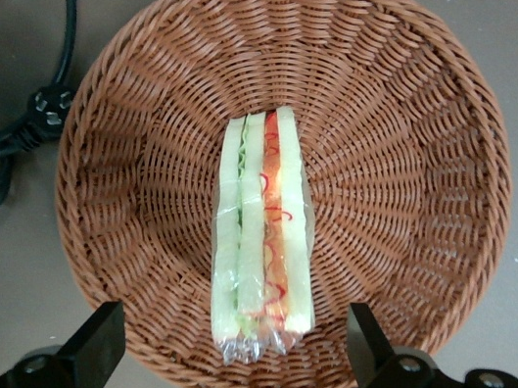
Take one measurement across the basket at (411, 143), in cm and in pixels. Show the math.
True size ≈ 29.0 cm
Edge pixels: (80, 287), (482, 78)
Apparent size = sqrt((482 - 80)^2 + (287 - 78)^2) = 453 px
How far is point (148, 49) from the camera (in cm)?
24.0
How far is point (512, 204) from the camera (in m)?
0.308
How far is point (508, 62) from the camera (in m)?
0.294
